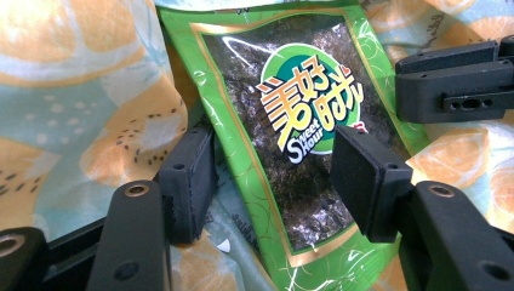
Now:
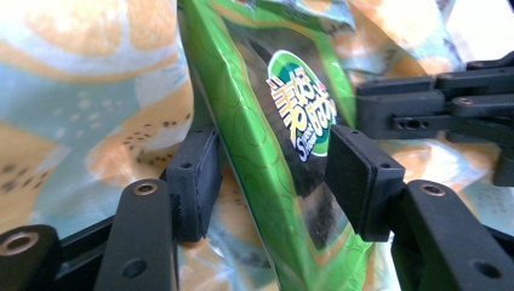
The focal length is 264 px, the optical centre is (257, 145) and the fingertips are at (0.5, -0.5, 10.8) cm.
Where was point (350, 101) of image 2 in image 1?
[389, 80]
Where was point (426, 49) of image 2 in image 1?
[478, 9]
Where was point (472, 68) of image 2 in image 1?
out of view
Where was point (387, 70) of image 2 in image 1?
[433, 40]
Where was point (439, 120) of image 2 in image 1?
[506, 97]
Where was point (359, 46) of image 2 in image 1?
[396, 16]
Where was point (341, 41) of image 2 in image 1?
[375, 13]
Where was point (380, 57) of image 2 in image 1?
[423, 26]
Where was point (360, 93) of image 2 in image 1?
[400, 71]
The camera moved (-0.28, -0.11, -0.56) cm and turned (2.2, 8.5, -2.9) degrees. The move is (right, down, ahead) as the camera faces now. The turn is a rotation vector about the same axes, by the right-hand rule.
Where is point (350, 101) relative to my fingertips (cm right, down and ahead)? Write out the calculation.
Match in image 1: (389, 80)
Lens distortion: small
Corrected for the turn = (389, 80) rotated by (-2.2, -8.5, 2.9) degrees = (345, 100)
Shift in x = 345 - 350 = -5 px, too small to triangulate
Depth by eye ≈ 14.5 cm
Right of the camera = (x - centre x) · depth / focal length = (350 - 257) · 14.5 / 264 = 5.1 cm
Down from the camera = (y - centre y) · depth / focal length = (101 - 145) · 14.5 / 264 = -2.4 cm
From the fingertips = (right, down, depth) - fingertips = (5.1, -2.4, 14.5) - (0.5, -0.5, 10.8) = (4.6, -1.9, 3.7) cm
Between the fingers? no
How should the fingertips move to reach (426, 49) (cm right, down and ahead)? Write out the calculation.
Match in image 1: (478, 9)
Lens distortion: small
Corrected for the turn = (478, 9) rotated by (-2.2, -8.5, 2.9) degrees = (421, 44)
Shift in x = 421 - 426 = -5 px, too small to triangulate
Depth by eye ≈ 15.0 cm
Right of the camera ≈ 9.7 cm
Down from the camera ≈ -5.6 cm
From the fingertips = (right, down, depth) - fingertips = (9.7, -5.6, 15.0) - (0.5, -0.5, 10.8) = (9.2, -5.1, 4.2) cm
Between the fingers? no
